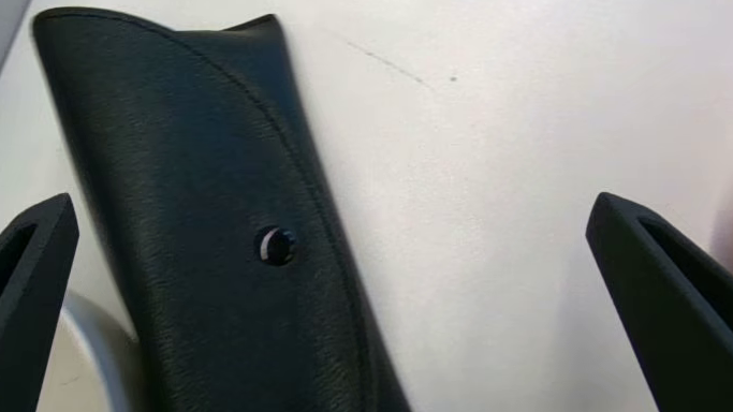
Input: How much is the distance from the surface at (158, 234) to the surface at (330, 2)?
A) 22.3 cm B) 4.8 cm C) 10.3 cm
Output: C)
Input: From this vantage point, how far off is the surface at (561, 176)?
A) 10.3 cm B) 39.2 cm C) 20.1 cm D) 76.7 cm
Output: C)
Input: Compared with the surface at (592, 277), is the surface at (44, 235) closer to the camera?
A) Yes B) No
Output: A)
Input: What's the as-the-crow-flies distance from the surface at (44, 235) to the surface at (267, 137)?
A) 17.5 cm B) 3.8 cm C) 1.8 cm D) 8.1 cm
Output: D)
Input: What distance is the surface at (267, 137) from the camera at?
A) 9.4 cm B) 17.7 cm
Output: B)
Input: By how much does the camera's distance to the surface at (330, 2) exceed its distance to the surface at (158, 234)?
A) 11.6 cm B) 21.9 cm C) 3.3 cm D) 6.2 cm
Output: D)
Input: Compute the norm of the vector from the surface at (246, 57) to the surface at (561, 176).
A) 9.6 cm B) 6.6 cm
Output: A)
